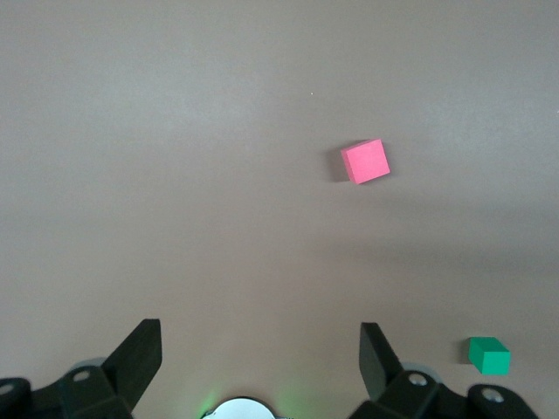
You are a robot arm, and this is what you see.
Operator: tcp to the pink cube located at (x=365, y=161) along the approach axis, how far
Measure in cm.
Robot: 40.7 centimetres.
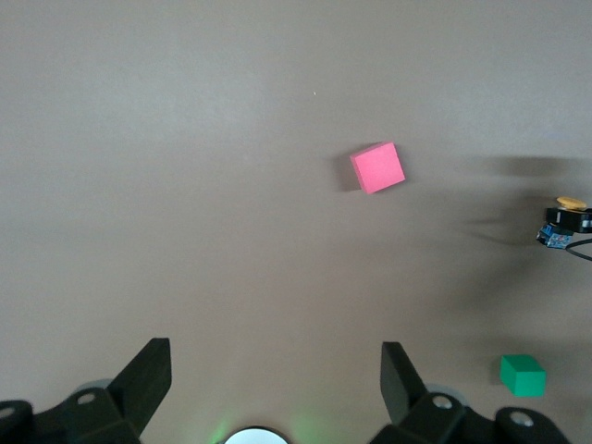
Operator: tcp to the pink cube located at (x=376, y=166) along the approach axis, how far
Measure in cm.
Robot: 37.4 centimetres.
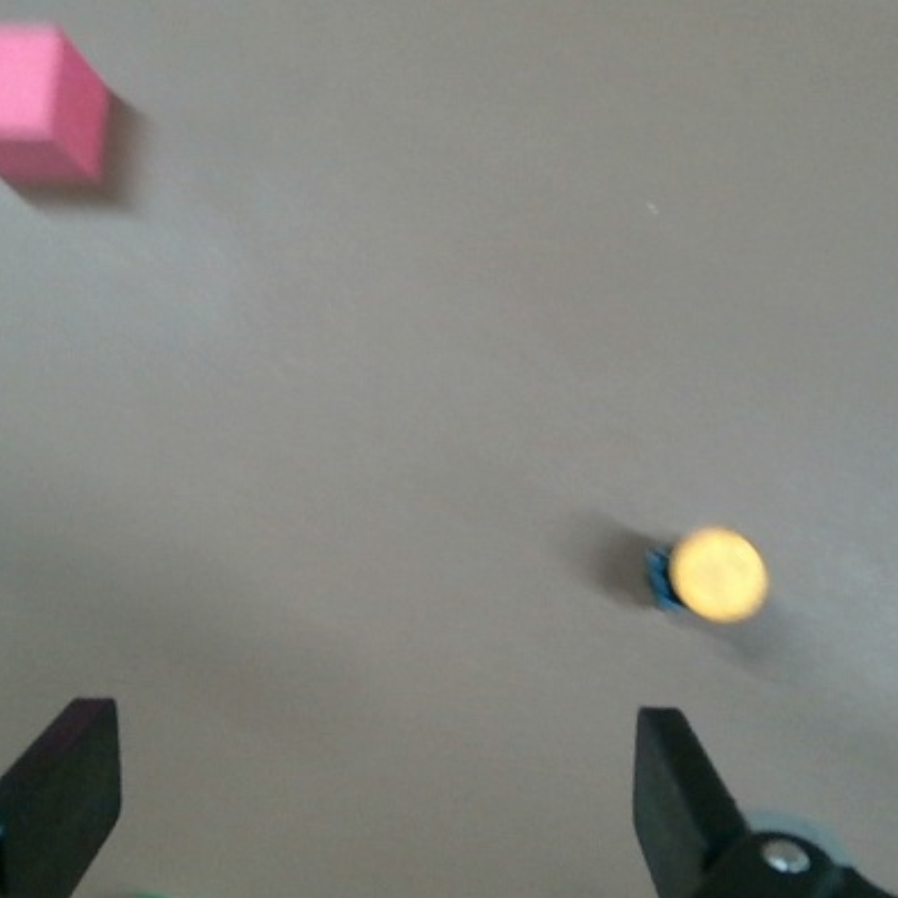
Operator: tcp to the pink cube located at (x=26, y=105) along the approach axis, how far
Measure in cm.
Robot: 30.5 centimetres.
